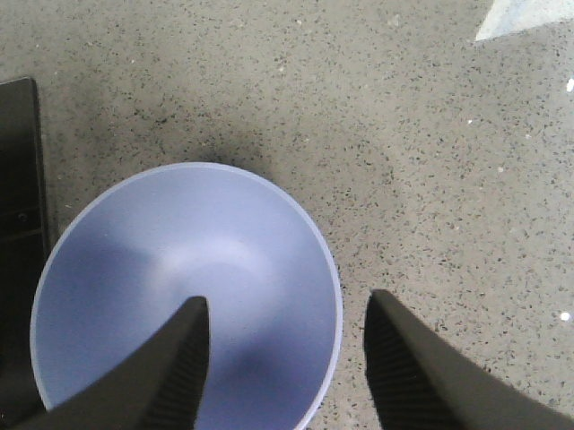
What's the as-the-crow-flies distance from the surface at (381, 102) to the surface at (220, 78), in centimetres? 12.1 centimeters
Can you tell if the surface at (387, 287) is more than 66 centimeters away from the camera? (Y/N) N
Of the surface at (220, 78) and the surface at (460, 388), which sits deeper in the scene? the surface at (220, 78)
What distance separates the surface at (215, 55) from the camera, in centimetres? 33.7 centimeters
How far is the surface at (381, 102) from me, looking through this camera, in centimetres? 31.3 centimeters
